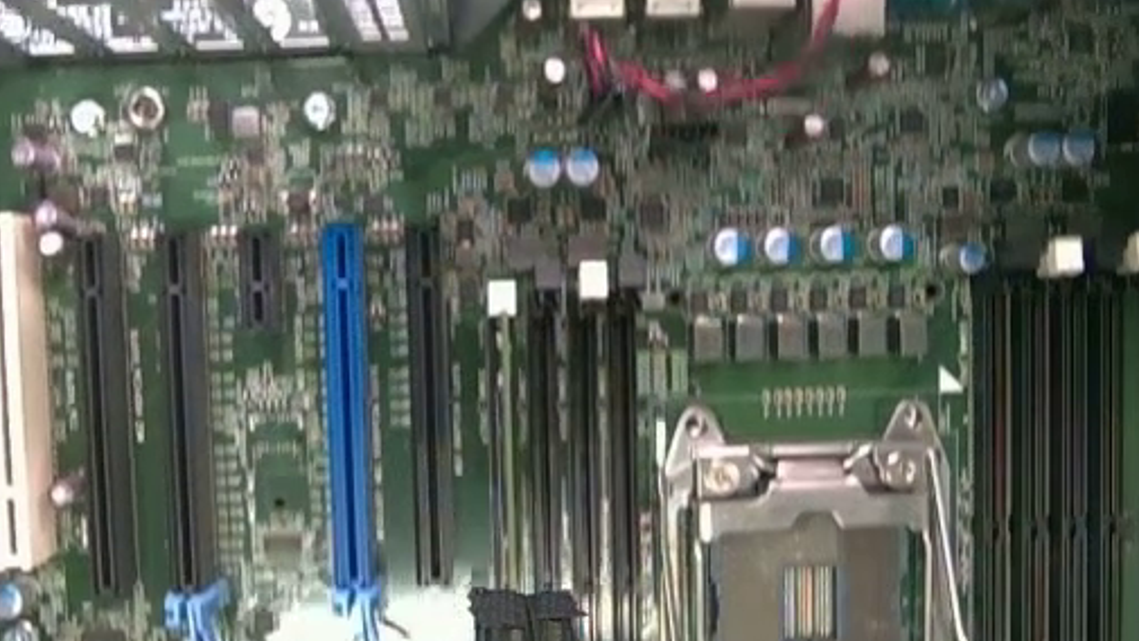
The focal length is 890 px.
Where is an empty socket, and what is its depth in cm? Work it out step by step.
Position in the image: (810, 569)
Endpoints: (678, 582), (953, 573)
Apparent span = √((953 - 678)² + (582 - 573)²) = 275 px
True span ≈ 7.3 cm
Distance = focal length · true span / apparent span = 890 · 7.3 / 275 = 23.6 cm
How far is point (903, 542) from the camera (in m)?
0.228
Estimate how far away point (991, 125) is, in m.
0.227
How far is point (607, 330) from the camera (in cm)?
22.4
